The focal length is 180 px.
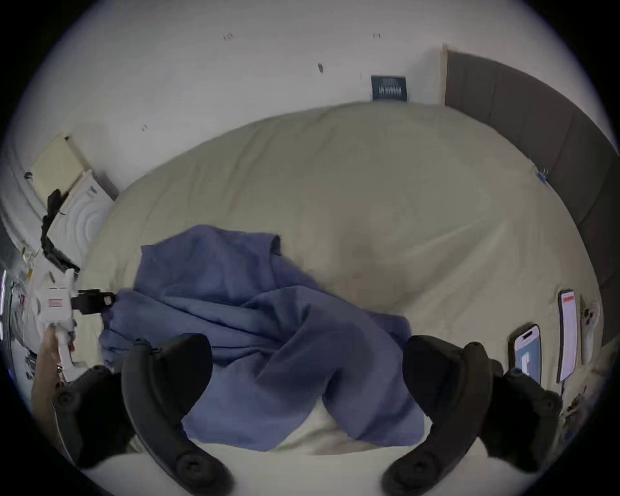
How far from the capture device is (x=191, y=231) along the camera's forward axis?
301 millimetres

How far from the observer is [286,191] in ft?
1.060

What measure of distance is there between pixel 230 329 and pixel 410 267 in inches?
9.17

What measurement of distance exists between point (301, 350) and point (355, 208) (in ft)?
0.678

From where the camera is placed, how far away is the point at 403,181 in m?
0.276

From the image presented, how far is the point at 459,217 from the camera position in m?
0.213

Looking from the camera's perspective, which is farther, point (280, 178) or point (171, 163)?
point (171, 163)

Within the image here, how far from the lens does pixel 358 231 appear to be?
0.243m

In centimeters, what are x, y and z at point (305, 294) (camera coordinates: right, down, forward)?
(-0.4, 4.9, 18.9)

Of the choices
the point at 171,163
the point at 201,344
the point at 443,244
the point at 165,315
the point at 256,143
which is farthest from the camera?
the point at 171,163

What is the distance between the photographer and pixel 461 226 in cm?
20.5

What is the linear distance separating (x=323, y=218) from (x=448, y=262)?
0.607ft

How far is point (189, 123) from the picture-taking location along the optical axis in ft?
2.166

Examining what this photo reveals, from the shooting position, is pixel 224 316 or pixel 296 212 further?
pixel 296 212

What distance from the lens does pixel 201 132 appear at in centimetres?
72.0

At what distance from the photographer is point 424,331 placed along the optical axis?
160 millimetres

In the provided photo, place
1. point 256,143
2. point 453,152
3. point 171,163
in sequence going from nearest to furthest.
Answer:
point 453,152, point 256,143, point 171,163

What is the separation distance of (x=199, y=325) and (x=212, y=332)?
2.5 cm

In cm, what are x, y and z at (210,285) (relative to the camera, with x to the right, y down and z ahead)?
(-14.3, 5.4, 23.7)

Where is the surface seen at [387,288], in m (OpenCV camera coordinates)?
(0.088, 0.046, 0.194)

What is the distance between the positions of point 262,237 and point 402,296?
7.87 inches

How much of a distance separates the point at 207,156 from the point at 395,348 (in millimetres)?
819

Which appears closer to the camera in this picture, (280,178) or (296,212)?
(296,212)
